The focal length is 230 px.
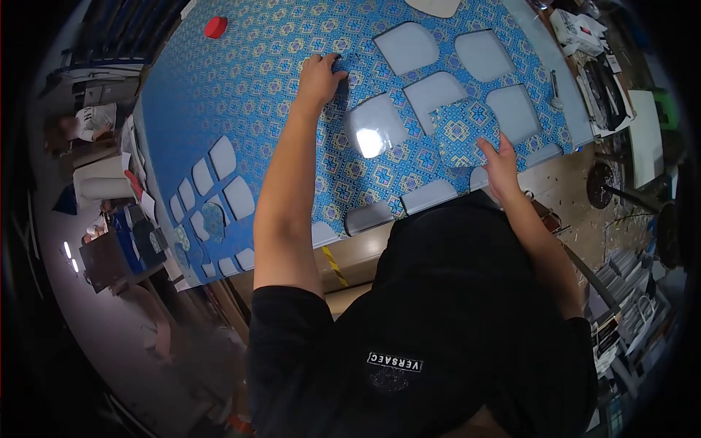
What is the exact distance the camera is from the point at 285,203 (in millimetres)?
303

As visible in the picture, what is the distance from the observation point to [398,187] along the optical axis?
48.6 centimetres

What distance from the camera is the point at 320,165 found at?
52.5 centimetres

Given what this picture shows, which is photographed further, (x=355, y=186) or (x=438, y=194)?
(x=355, y=186)

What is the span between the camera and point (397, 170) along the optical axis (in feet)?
1.56

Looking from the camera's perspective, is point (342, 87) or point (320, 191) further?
point (320, 191)

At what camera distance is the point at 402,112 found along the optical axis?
0.43 meters

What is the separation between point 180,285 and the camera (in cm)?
109.1

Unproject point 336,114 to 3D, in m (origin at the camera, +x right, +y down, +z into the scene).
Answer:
(-0.032, -0.230, 0.473)

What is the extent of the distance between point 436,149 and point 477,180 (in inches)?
4.73

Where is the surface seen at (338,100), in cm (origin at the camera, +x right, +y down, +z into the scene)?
(-2.8, -26.2, 46.0)

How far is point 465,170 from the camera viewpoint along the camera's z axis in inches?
16.70

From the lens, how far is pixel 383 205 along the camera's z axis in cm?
51.2

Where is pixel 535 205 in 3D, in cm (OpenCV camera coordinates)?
(116.1, -6.4, 105.1)

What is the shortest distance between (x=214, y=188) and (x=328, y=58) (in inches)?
22.41

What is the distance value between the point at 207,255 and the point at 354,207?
27.83 inches

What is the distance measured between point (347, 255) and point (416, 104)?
1377 millimetres

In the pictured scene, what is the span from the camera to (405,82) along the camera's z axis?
0.41 m

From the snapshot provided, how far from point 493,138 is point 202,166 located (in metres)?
0.87

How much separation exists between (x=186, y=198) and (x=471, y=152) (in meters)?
1.00
